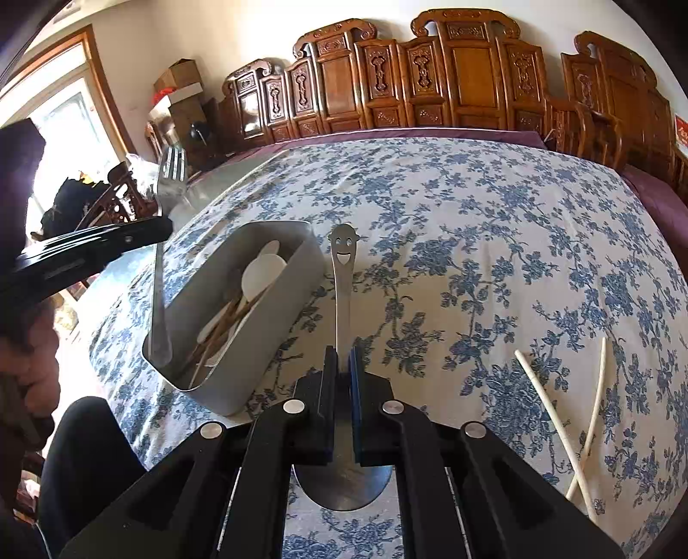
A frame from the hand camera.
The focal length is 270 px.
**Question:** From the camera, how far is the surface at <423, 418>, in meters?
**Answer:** 0.072 meters.

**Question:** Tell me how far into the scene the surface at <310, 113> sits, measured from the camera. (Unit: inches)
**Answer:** 50.3 inches.

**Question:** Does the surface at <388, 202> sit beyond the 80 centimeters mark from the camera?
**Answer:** No.

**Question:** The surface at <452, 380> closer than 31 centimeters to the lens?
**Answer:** Yes.

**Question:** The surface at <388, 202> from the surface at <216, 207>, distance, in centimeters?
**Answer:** 42.0 centimeters.

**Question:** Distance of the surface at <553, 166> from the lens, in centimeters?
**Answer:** 36.4 centimeters.

